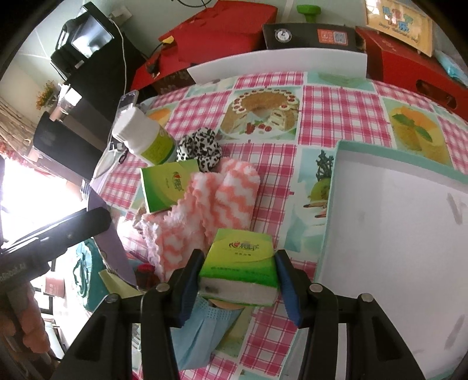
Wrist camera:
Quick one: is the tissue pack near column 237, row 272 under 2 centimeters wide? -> No.
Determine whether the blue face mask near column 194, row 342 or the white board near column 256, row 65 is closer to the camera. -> blue face mask
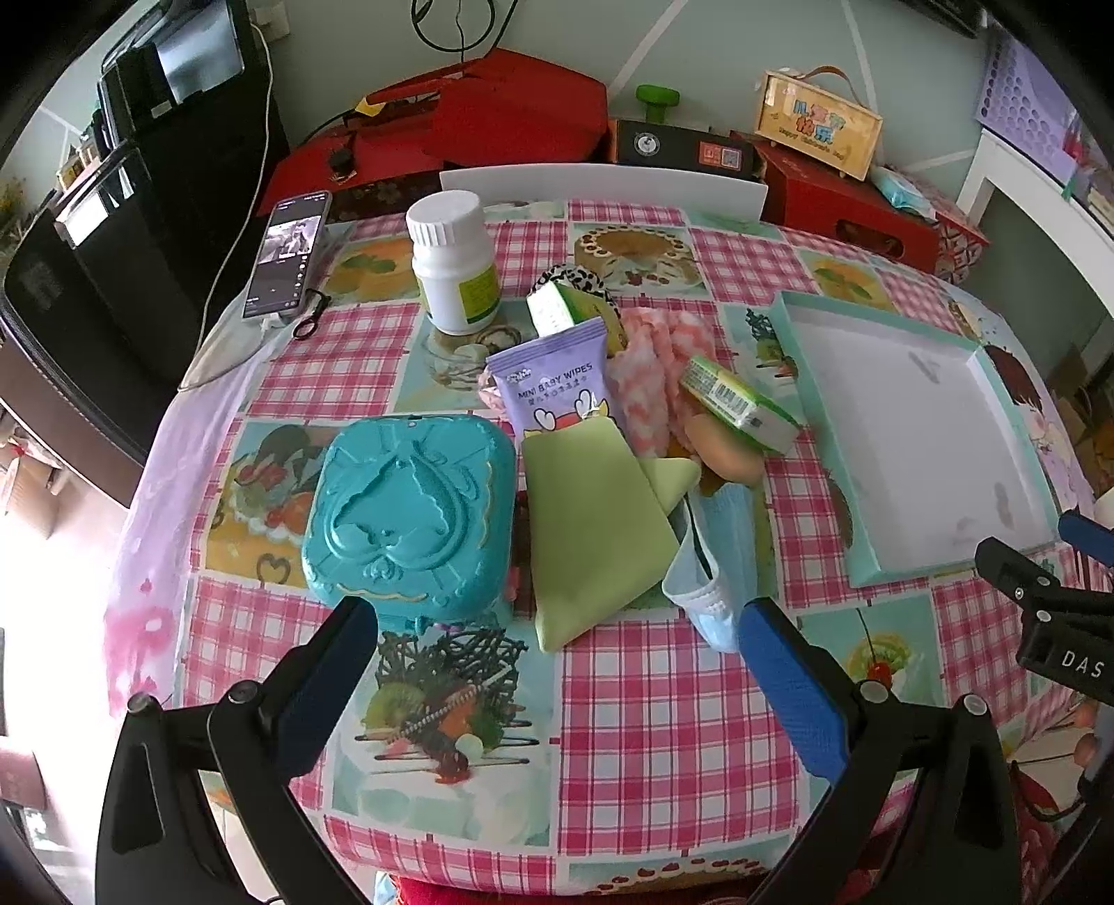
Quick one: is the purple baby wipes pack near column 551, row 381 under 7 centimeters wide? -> Yes.
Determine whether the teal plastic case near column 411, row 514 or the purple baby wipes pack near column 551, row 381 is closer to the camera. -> teal plastic case
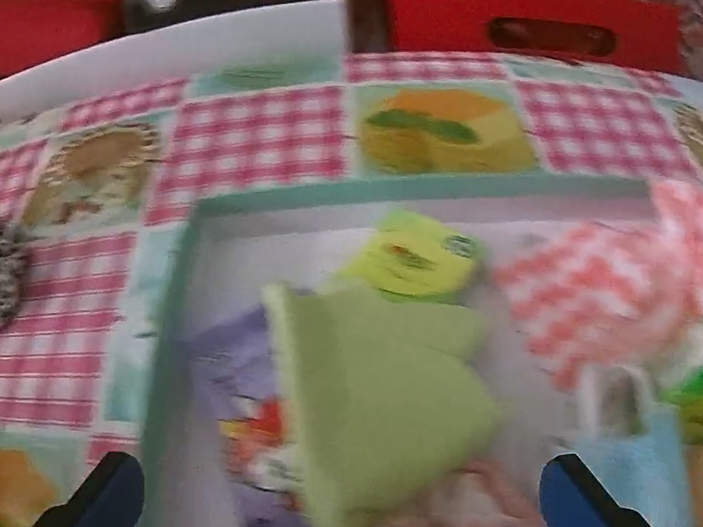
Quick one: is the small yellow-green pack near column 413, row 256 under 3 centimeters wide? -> No.
